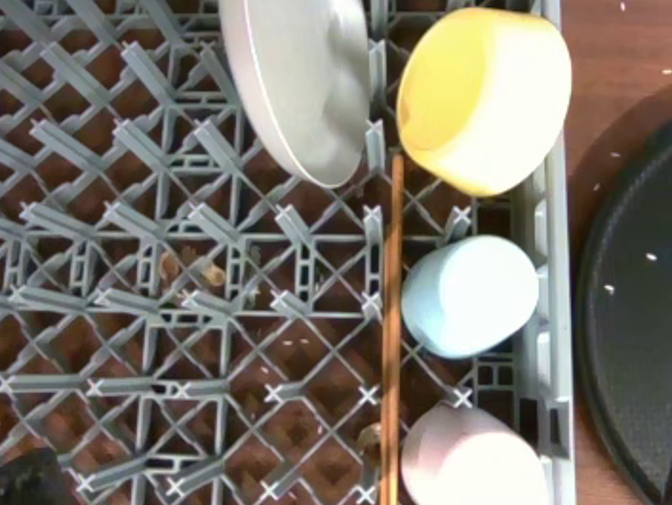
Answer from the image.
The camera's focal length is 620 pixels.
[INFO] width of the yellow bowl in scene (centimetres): 10.7
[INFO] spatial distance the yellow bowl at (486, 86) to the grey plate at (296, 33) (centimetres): 13.2
